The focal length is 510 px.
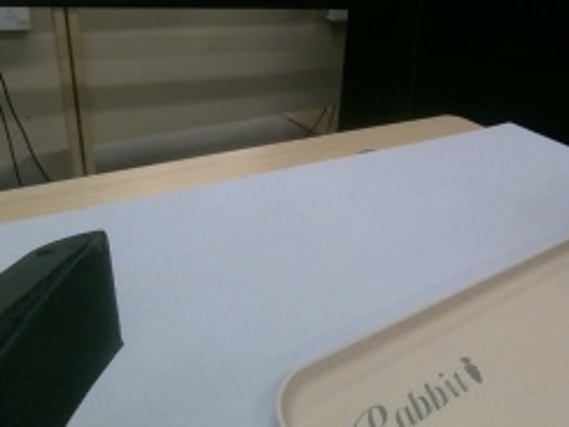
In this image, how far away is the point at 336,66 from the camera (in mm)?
2004

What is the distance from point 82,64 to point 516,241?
1341 mm

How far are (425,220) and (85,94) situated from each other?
1303 mm

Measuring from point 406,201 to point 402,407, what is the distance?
0.826 ft

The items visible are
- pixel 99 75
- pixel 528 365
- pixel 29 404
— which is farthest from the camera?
pixel 99 75

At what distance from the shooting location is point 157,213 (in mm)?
428

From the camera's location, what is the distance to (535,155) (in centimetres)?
62.2

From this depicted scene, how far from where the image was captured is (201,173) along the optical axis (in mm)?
556

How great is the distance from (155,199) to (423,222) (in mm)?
239

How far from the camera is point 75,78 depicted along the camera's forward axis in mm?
1438

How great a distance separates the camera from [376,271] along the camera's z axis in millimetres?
380

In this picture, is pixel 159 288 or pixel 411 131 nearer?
pixel 159 288

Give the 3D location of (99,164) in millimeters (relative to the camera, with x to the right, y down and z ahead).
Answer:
(-591, -157, 1650)

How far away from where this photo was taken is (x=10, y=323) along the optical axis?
0.07 metres

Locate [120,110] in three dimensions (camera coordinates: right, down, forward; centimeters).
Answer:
(-50.4, -31.6, 158.4)

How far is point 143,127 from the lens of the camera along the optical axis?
1658mm

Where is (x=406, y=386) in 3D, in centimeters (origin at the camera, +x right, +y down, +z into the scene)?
(6.9, 9.8, 28.2)

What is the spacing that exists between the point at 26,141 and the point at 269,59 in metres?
0.83

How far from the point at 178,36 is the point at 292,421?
149.8 centimetres

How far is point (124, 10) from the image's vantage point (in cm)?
143.5

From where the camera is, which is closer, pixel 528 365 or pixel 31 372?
pixel 31 372

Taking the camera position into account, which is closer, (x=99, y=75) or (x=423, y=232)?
(x=423, y=232)

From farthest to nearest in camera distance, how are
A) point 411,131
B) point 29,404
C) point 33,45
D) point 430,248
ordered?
point 33,45 > point 411,131 > point 430,248 > point 29,404
